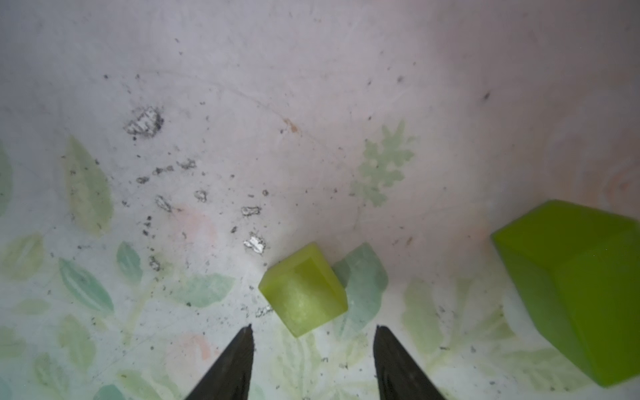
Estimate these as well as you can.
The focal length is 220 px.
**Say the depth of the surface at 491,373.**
It's about 12.5 cm away.

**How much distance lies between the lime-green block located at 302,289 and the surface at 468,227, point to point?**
It's about 8.1 cm.

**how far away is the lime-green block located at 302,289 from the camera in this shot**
Somewhere near 9.9 cm.

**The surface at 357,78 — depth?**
I'd estimate 9.0 cm.

